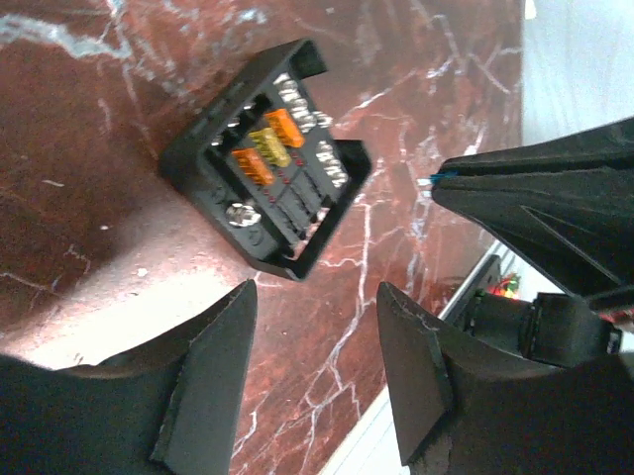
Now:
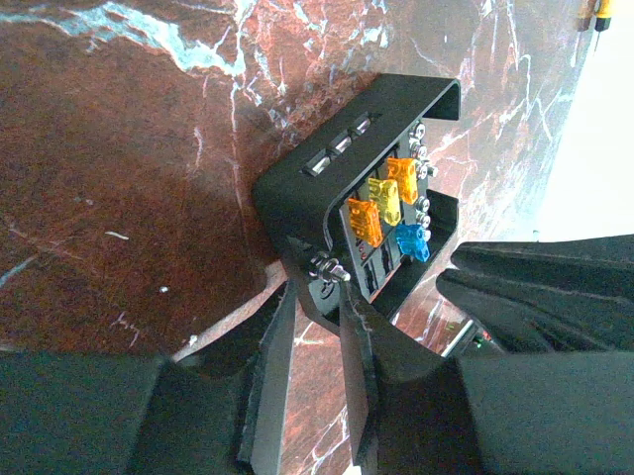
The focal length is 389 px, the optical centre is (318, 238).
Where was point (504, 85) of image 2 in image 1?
[420, 44]
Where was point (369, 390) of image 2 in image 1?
on the gripper
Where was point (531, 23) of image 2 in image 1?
out of view
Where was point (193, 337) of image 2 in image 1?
[141, 270]
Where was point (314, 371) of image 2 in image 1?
[281, 314]
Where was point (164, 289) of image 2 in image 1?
[104, 227]
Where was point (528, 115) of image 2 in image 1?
[464, 70]
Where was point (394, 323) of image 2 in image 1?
[363, 271]
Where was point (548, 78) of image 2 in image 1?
[477, 34]
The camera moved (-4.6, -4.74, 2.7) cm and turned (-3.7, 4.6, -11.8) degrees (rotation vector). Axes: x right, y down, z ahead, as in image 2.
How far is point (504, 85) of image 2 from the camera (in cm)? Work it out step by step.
In image 1: (420, 44)
Lens distortion: small
Without the rotation = (420, 44) rotated by (3.7, -4.6, 11.8) degrees = (430, 39)
Disparity in x = 430 - 504 = -74 px
Pixels from centre = 430 - 318 = 112 px
Depth = (focal length · move right - pixels from centre · move ahead) / disparity = (389 · (-4.6) - 112 · 2.7) / (-74) = (-1789.4 - 302.4) / (-74) = -2091.8 / (-74) = 28.3 cm
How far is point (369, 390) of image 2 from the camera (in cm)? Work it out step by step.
In image 1: it moves with the camera, so can't triangulate
Estimated depth ≈ 7.3 cm
